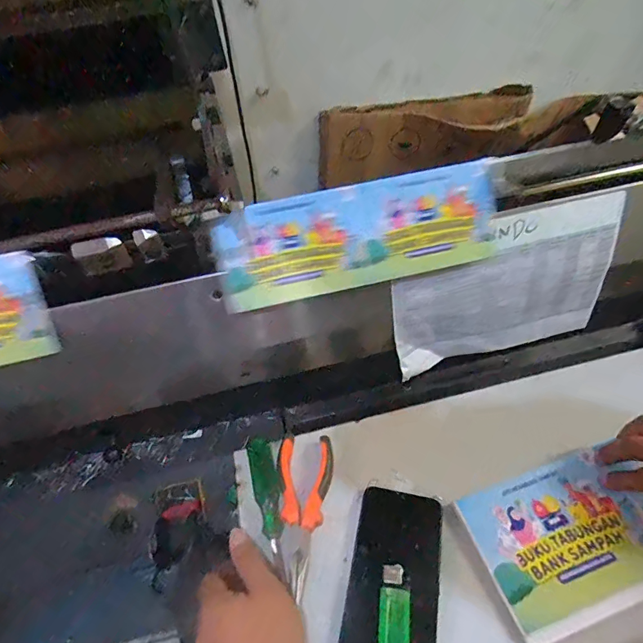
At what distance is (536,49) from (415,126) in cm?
25.3

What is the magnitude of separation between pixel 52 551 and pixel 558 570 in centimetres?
105.2

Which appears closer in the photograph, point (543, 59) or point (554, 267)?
point (554, 267)

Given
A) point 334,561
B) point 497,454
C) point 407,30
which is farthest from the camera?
point 407,30

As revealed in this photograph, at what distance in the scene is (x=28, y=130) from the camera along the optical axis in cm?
41.2

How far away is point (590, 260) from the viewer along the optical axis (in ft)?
1.742

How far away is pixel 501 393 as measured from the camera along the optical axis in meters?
0.464

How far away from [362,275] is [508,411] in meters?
0.217

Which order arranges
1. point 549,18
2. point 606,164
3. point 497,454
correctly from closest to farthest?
point 497,454 → point 606,164 → point 549,18

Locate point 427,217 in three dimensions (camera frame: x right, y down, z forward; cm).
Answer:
(11.8, -11.6, 46.7)

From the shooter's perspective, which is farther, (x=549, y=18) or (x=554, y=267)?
(x=549, y=18)

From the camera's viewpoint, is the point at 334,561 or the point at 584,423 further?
the point at 584,423

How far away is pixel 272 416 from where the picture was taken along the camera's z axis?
24.78 inches

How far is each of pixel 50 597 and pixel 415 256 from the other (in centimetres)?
106.3

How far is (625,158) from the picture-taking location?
0.500 meters

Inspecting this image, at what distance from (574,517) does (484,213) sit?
320mm

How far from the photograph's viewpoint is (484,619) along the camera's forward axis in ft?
1.113

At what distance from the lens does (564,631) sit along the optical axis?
329 millimetres

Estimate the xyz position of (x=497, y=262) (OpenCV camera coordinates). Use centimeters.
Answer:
(20.9, -7.1, 49.7)

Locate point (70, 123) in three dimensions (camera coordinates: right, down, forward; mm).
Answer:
(-251, -199, 418)

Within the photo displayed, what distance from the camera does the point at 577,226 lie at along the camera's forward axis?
0.508 m

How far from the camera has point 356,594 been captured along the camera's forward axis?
0.347 m

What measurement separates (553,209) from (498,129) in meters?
0.548
